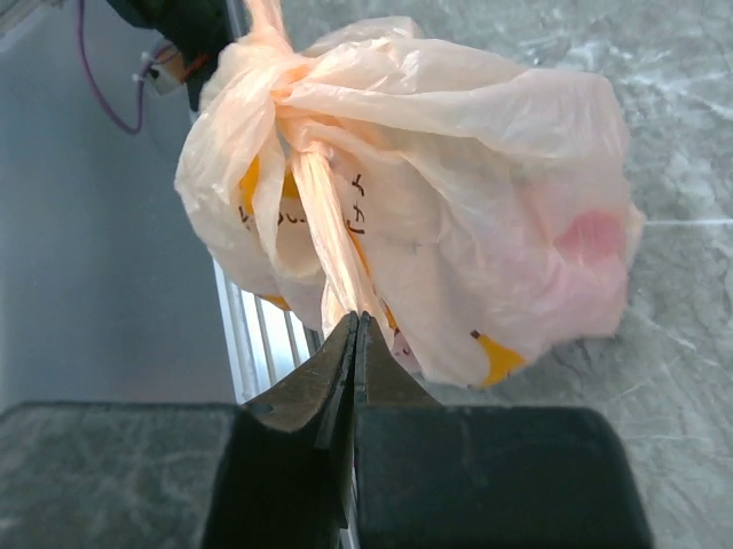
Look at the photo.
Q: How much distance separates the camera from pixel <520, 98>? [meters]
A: 0.166
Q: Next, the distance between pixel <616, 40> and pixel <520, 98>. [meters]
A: 0.246
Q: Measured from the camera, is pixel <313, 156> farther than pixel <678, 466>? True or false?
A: false
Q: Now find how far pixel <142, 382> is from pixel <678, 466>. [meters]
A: 0.482
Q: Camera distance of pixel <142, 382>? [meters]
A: 0.478
